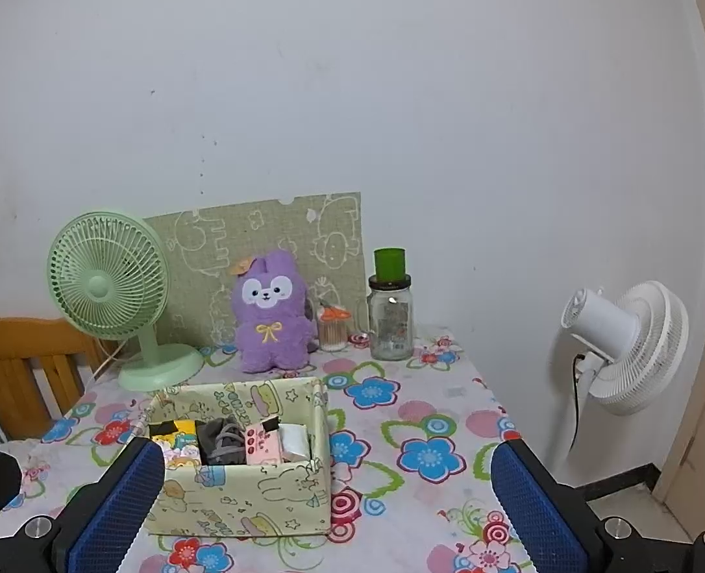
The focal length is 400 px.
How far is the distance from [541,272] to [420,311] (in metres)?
0.291

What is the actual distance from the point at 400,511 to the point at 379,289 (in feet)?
1.211

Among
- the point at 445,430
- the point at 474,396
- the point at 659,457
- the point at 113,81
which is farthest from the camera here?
the point at 659,457

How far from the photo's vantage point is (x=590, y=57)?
0.690 metres

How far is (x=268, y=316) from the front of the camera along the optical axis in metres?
0.668

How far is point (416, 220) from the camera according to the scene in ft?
2.518

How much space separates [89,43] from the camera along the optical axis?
59.8cm

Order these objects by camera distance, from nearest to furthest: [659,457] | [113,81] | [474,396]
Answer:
[474,396] → [113,81] → [659,457]

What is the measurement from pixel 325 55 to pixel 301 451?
67.4 centimetres

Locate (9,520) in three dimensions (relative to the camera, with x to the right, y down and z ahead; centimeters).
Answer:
(-42.1, 27.6, 28.8)

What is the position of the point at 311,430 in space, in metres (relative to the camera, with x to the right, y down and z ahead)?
(-0.047, 0.165, 0.437)

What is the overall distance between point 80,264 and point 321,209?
1.439 ft

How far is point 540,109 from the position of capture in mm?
722

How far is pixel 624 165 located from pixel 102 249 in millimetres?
1073

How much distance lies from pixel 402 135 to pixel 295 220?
0.263 meters

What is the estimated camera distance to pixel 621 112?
0.728 m

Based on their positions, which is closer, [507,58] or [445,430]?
[445,430]

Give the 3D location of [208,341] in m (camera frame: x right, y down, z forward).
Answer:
(-0.303, 0.111, 0.797)

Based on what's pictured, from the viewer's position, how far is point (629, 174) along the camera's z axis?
2.521 feet

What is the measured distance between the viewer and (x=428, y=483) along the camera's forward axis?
38.7 centimetres

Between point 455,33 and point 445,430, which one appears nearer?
point 445,430

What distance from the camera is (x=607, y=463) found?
39.53 inches
